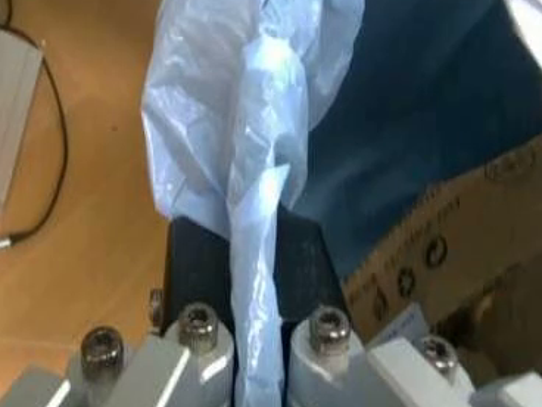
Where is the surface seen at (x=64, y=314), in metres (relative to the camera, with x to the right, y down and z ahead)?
(-0.357, 0.145, 0.778)

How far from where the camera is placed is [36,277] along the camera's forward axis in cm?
76.8

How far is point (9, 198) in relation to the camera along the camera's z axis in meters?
0.777

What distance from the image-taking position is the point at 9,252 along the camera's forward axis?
75.2cm

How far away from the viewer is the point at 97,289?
0.827 meters

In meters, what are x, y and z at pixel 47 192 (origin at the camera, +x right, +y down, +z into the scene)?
(-0.407, -0.015, 0.821)

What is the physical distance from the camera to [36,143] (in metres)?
0.833

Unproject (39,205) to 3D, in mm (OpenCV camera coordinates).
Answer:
(-416, 3, 804)

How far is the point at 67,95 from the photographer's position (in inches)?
35.47

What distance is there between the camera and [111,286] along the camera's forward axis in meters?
0.845

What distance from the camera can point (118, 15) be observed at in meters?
1.033

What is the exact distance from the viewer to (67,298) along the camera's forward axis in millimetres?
790

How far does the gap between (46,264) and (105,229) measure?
0.123 metres
